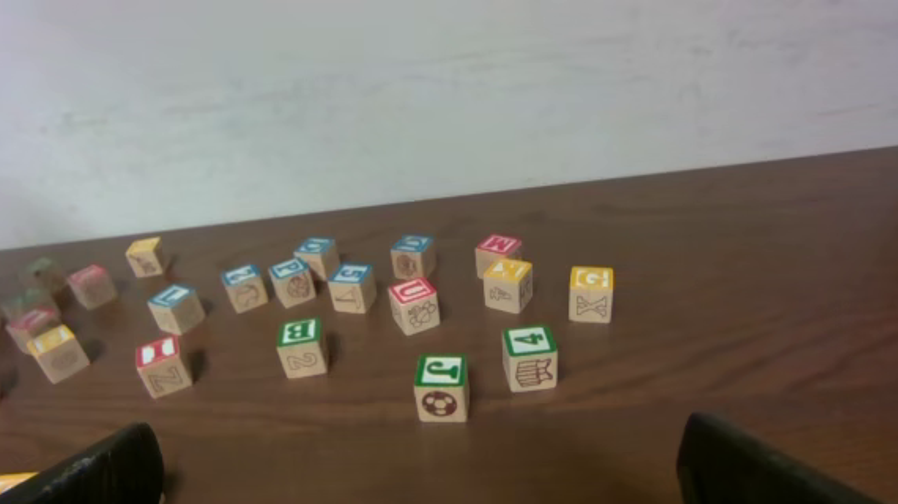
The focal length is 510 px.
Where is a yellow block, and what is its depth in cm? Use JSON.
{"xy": [591, 277], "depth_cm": 37.7}
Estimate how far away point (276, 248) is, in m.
0.563
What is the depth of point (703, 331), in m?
0.358
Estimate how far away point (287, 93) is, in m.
0.563
